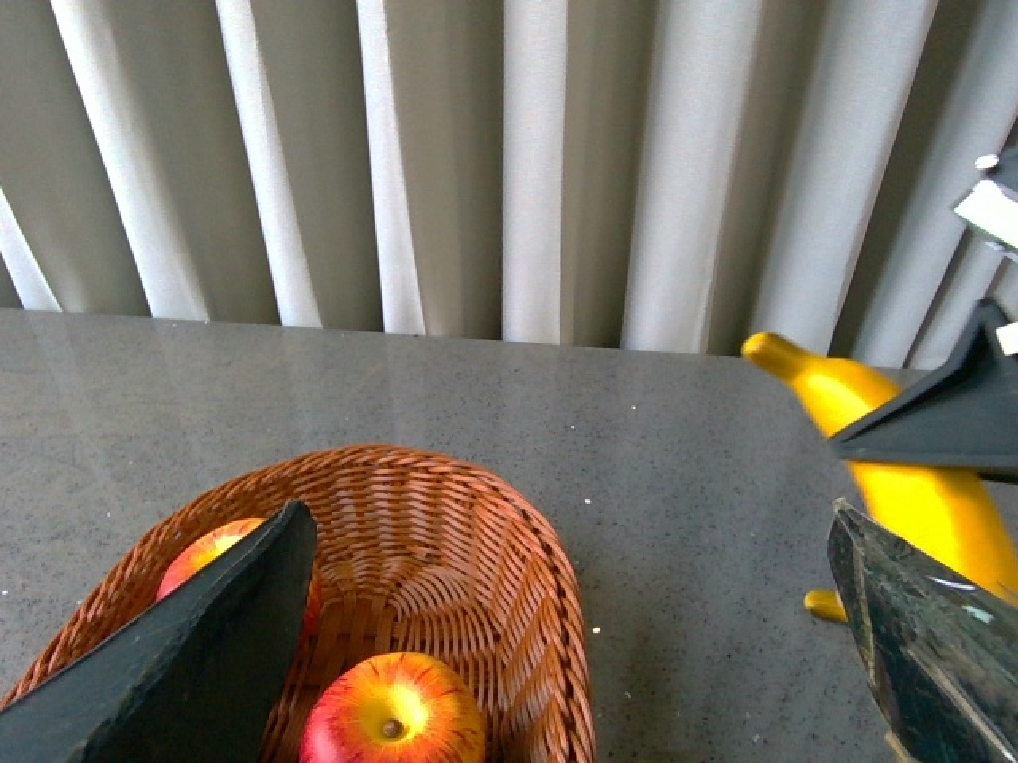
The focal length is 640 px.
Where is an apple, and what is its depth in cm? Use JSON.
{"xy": [401, 706], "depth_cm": 24.8}
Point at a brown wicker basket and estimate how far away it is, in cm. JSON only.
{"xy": [439, 565], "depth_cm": 39.3}
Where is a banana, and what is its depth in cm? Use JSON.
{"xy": [942, 509], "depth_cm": 20.2}
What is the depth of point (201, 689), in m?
0.070
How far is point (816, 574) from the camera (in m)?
0.413
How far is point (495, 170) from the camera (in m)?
0.627
